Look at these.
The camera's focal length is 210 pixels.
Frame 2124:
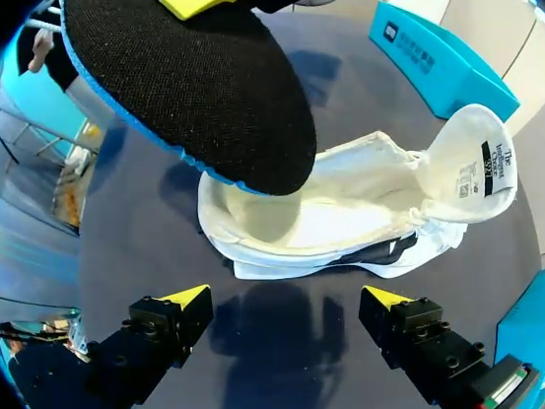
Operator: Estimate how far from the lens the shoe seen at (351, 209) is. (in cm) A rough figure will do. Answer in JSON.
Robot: {"answer_cm": 17}
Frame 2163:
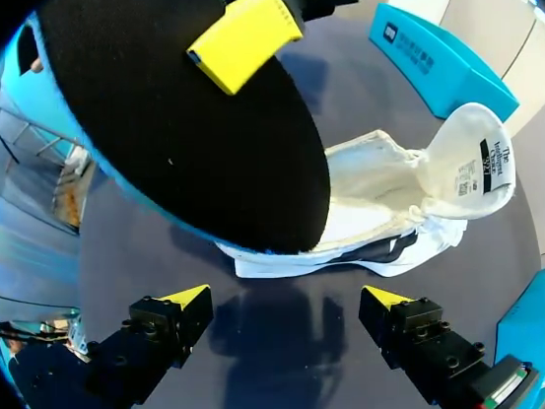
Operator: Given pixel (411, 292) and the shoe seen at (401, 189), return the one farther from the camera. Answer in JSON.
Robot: {"answer": "pixel (411, 292)"}
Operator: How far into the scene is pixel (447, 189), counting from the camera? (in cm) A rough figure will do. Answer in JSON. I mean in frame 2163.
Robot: {"answer_cm": 11}
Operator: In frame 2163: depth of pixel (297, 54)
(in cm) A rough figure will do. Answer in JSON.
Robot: {"answer_cm": 36}
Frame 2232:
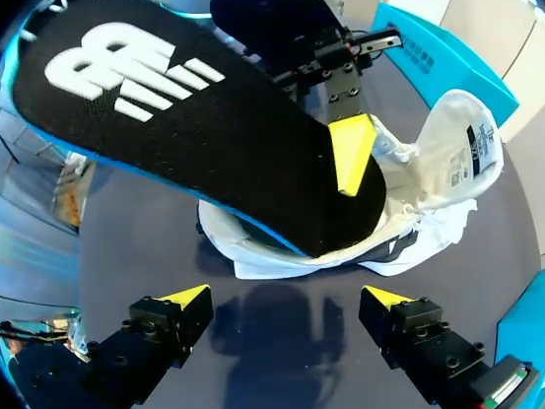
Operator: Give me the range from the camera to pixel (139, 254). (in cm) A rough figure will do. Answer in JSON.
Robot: {"answer_cm": 21}
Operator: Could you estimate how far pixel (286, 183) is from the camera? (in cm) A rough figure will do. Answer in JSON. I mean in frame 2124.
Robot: {"answer_cm": 9}
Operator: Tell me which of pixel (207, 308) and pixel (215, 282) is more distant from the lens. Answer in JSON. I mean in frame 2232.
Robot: {"answer": "pixel (215, 282)"}
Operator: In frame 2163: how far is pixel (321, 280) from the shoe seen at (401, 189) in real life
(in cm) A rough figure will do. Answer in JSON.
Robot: {"answer_cm": 12}
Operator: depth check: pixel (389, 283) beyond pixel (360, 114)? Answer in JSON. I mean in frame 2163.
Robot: {"answer": false}
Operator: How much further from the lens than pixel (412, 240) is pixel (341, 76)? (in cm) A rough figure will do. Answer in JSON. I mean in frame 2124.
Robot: {"answer_cm": 17}
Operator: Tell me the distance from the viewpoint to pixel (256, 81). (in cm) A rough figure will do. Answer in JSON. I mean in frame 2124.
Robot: {"answer_cm": 8}
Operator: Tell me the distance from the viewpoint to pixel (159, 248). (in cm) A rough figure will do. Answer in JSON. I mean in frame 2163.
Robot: {"answer_cm": 21}
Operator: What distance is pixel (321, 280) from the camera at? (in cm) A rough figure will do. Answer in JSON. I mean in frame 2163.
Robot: {"answer_cm": 19}
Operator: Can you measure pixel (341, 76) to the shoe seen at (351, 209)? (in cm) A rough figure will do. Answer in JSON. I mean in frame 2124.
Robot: {"answer_cm": 29}
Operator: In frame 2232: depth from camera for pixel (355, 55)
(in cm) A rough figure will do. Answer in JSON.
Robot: {"answer_cm": 10}
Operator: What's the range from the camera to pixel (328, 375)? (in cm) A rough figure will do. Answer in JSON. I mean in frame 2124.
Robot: {"answer_cm": 15}
